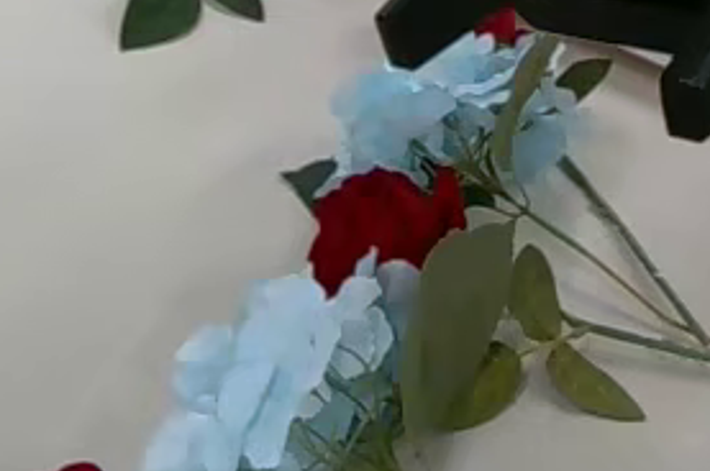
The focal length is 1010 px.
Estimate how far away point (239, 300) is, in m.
0.501
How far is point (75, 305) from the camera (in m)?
0.474
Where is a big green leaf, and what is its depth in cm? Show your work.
Location: (460, 300)
Edge pixels: (428, 430), (479, 226)
Apparent span = sqrt((479 - 428)^2 + (430 - 226)^2) = 210 px
Actual span ≈ 9.8 cm
Distance from the camera = focal length * actual span / apparent span = 1010 * 9.8 / 210 = 47.1 cm
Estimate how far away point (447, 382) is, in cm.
47.0
